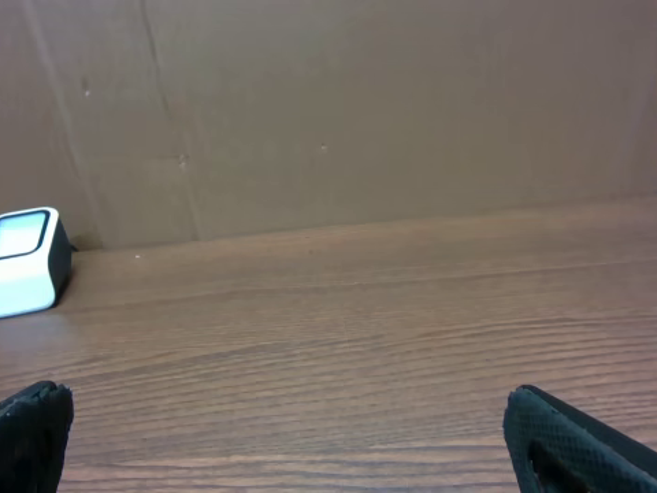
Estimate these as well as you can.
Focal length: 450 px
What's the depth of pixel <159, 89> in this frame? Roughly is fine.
approx. 55 cm
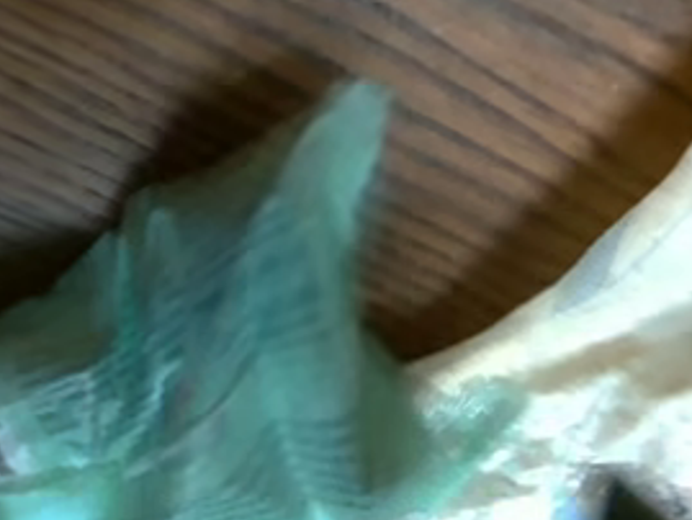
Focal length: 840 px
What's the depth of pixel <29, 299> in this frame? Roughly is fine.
approx. 15 cm
